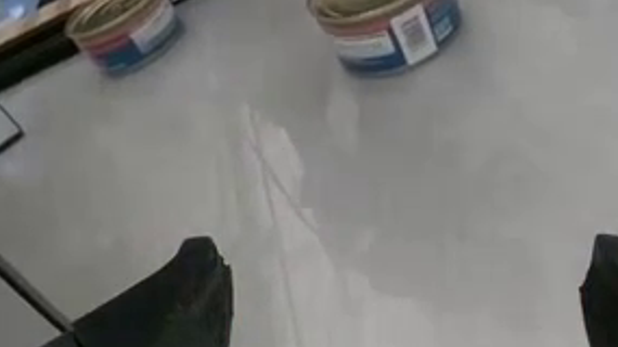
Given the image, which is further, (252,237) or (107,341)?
(252,237)

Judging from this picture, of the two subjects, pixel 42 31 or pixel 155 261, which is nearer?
pixel 155 261

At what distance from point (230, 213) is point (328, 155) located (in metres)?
0.060

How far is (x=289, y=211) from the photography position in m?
0.354

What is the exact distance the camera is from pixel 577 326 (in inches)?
9.51

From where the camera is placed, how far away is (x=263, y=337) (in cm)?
30.1

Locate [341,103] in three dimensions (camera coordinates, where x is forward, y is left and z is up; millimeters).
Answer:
(404, -19, 41)

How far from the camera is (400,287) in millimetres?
289

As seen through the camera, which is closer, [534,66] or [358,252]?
[358,252]

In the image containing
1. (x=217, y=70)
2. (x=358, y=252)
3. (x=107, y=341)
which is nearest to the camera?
(x=107, y=341)

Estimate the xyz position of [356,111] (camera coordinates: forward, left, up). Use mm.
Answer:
(392, -27, 35)

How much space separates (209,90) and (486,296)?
10.87 inches

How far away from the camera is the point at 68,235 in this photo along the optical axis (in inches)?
16.72

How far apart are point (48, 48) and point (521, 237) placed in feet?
1.669

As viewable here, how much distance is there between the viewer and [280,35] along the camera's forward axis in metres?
0.498

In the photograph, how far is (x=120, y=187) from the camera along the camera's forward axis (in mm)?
439

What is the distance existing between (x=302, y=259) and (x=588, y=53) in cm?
17.5

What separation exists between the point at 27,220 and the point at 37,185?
3.5 cm

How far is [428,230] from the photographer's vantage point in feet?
0.998

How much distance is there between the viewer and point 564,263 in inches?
10.33

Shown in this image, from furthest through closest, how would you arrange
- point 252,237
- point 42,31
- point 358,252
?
point 42,31, point 252,237, point 358,252

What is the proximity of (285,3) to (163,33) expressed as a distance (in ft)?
0.330

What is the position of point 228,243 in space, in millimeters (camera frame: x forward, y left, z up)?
(356, 40, -35)
